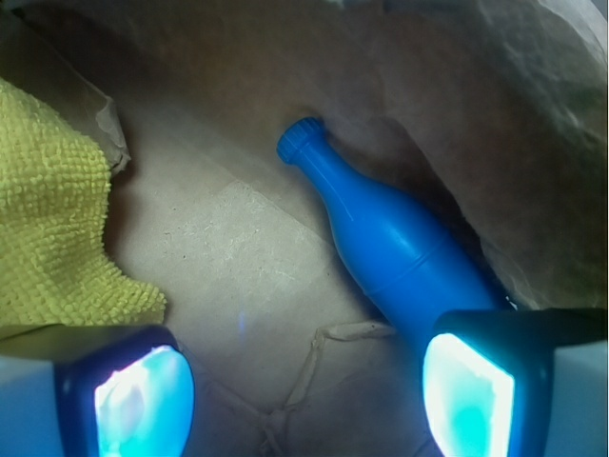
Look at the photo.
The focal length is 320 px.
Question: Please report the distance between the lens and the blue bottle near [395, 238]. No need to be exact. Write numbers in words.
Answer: Ten centimetres.

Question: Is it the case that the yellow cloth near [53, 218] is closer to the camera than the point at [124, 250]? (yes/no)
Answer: Yes.

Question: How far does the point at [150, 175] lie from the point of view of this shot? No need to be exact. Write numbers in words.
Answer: Twelve centimetres.

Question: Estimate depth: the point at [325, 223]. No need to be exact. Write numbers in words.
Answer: Twelve centimetres.

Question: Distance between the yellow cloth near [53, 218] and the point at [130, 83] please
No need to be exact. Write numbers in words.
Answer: Seven centimetres.

